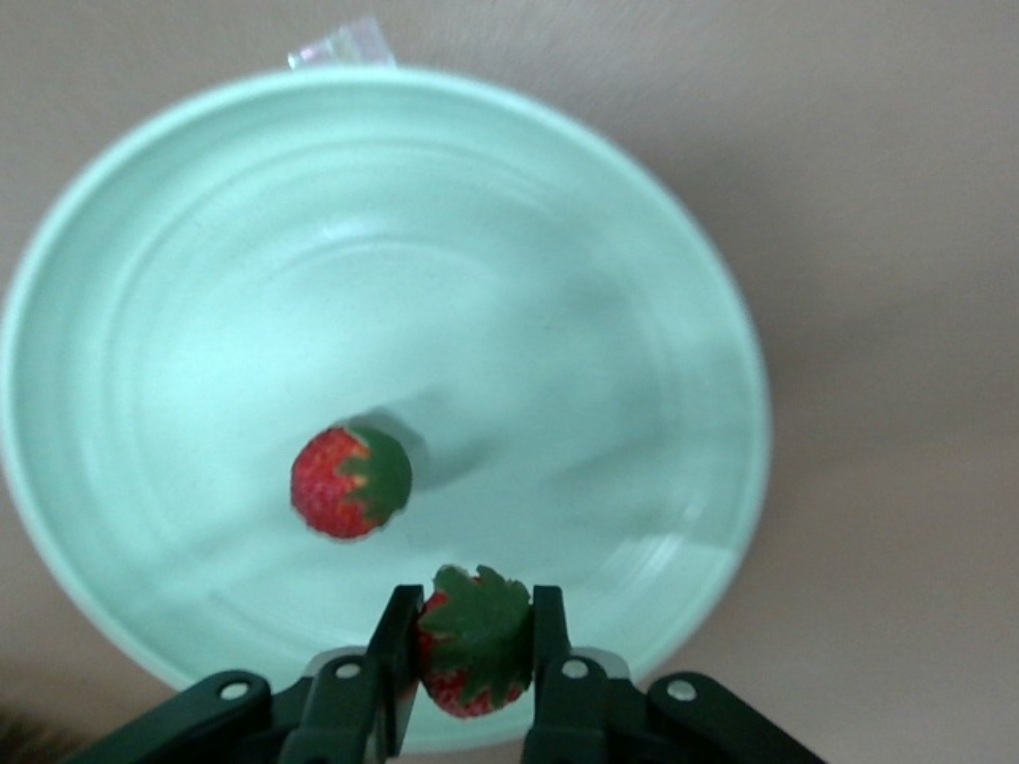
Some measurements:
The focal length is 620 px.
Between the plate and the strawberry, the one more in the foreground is the strawberry.
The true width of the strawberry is 0.025 m.
